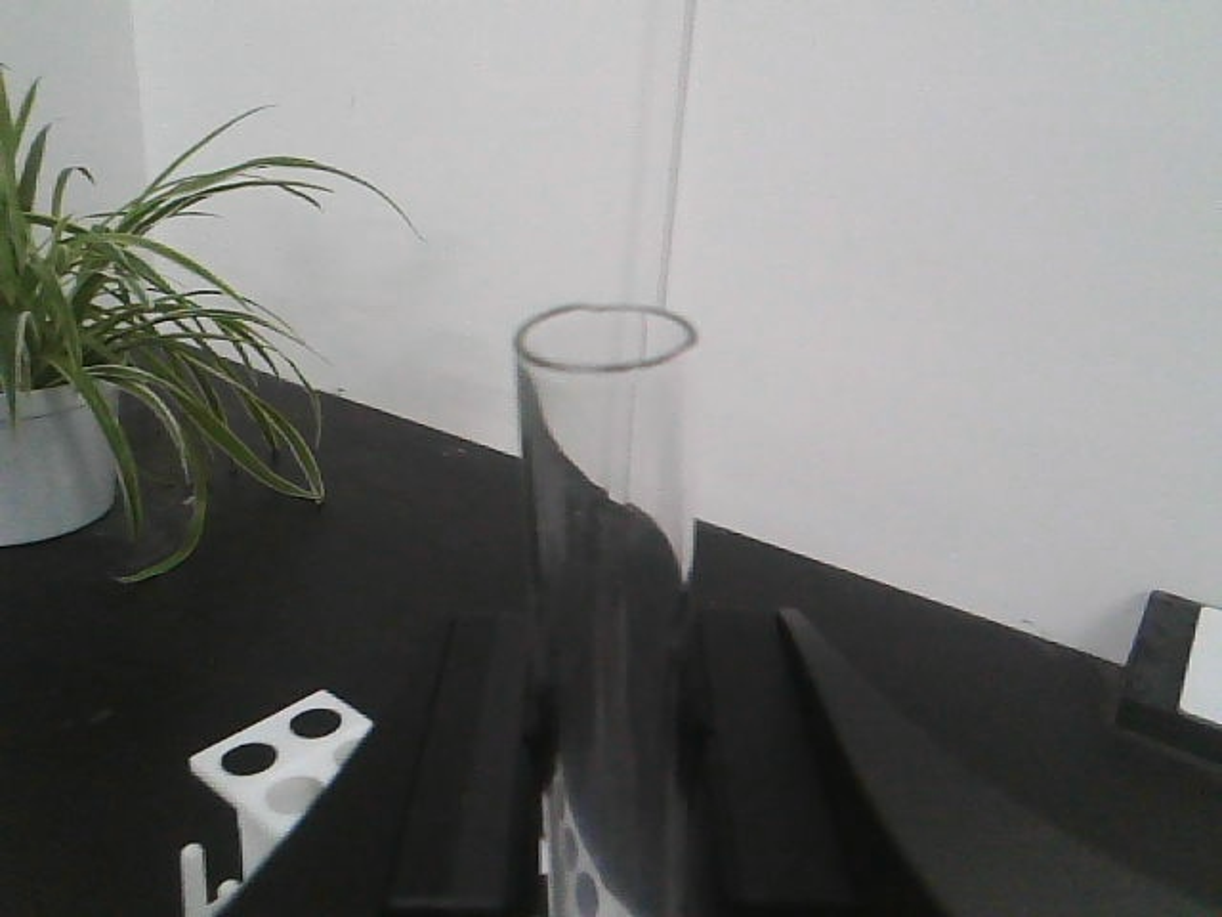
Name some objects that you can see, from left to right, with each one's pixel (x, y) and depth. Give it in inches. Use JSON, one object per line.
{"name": "potted green plant", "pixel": [102, 318], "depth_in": 28.1}
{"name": "white block with holes", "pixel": [270, 772], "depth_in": 15.6}

